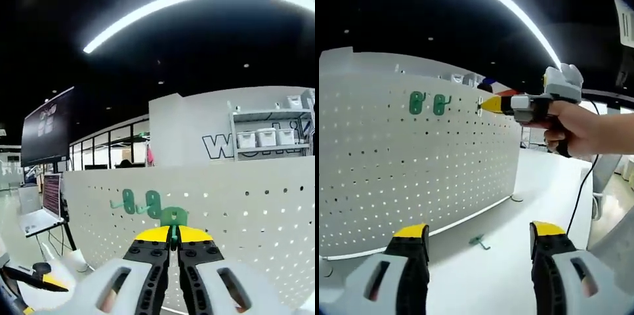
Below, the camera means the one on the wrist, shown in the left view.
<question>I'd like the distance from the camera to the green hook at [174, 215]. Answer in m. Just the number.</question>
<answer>0.12</answer>
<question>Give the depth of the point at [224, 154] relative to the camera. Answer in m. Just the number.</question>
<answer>2.37</answer>
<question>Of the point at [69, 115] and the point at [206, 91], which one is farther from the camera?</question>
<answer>point at [206, 91]</answer>
